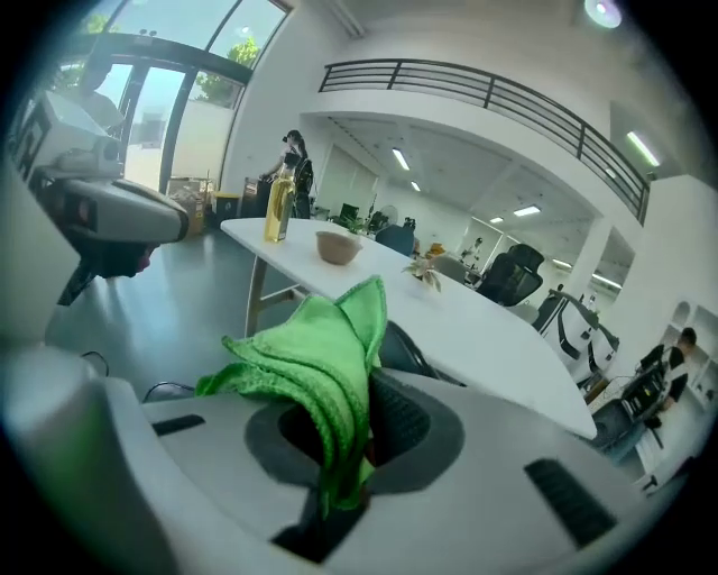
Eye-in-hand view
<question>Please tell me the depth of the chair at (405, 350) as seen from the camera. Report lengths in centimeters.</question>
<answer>about 14.2 cm</answer>
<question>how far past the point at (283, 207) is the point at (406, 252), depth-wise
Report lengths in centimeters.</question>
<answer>about 131.8 cm</answer>
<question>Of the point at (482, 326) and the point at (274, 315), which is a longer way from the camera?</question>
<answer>the point at (274, 315)</answer>
